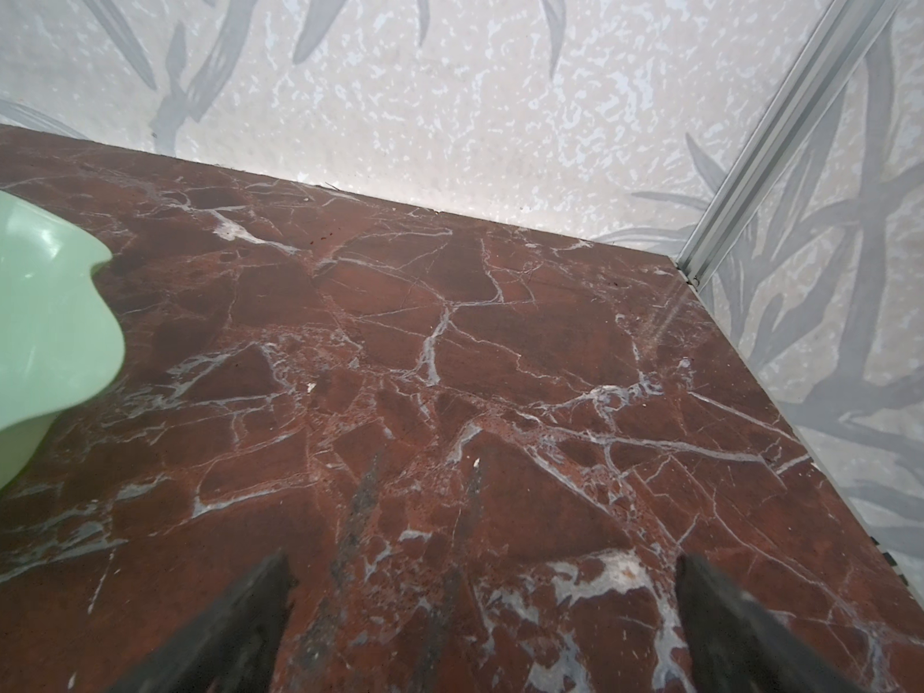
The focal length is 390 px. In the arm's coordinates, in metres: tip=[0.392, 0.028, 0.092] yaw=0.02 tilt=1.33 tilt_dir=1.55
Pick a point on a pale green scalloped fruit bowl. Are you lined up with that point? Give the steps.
Pale green scalloped fruit bowl: at (31, 347)
Going straight down, the gripper lands at: (429, 667)
Error right in the picture ≈ -0.189 m
Error up in the picture ≈ 0.093 m
Picture right, in the arm's axes = (cos(yaw), sin(yaw)) = (cos(0.02), sin(0.02)) = (1.000, 0.020)
Picture up, in the arm's axes = (-sin(yaw), cos(yaw)) = (-0.020, 1.000)
Move = error right × picture right + error up × picture up = -0.189 × (1.000, 0.020) + 0.093 × (-0.020, 1.000) = (-0.191, 0.089) m
Target = tip + move = (0.392, 0.028) + (-0.191, 0.089) = (0.201, 0.117) m
Distance to move = √((-0.191)² + 0.089²) = 0.211 m
Lined up (within 0.02 m)? 0.211 ≥ 0.02, so no
